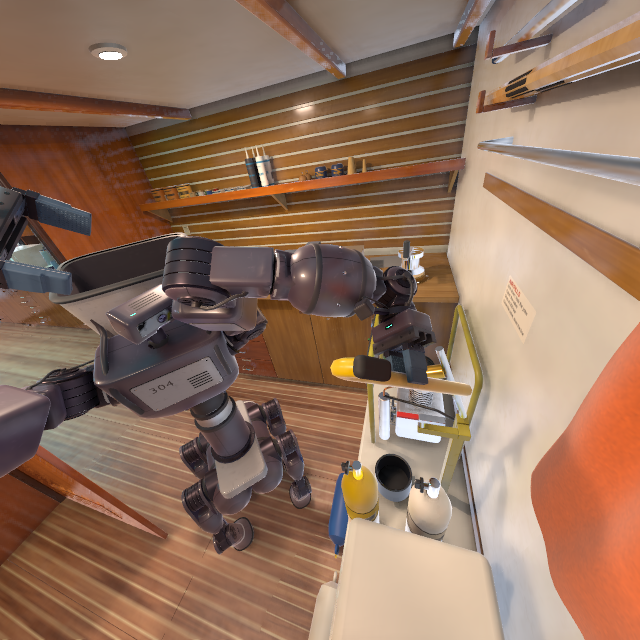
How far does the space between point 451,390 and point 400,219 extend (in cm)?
153.0

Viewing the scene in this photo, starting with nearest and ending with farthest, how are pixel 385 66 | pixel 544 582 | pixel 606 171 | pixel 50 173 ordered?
pixel 606 171
pixel 544 582
pixel 385 66
pixel 50 173

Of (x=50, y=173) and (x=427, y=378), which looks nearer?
(x=427, y=378)

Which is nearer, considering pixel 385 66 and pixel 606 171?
pixel 606 171

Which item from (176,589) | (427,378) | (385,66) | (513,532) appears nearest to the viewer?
(427,378)

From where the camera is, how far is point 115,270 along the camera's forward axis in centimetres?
78.0

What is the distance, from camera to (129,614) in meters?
1.141

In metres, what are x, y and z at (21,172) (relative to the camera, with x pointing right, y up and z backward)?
(-1.661, 0.821, -1.384)

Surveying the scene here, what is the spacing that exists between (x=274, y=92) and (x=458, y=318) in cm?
168.3

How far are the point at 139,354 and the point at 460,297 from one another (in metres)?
1.371

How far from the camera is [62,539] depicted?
1431 millimetres

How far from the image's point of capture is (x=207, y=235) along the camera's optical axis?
7.254ft

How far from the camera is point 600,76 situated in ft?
1.288

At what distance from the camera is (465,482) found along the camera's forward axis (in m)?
1.011

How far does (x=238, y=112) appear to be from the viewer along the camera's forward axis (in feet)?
5.253

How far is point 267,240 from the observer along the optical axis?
2073 mm

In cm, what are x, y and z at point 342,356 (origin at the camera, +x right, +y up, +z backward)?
(16.1, -26.1, -177.6)

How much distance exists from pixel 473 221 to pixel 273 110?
1370mm

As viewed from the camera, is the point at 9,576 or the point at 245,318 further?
the point at 9,576

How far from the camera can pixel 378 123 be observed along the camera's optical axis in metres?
1.438

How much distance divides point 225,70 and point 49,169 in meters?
1.267

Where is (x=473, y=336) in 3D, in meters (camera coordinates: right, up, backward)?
(0.632, -0.068, -1.024)

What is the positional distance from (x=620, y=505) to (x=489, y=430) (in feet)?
2.247
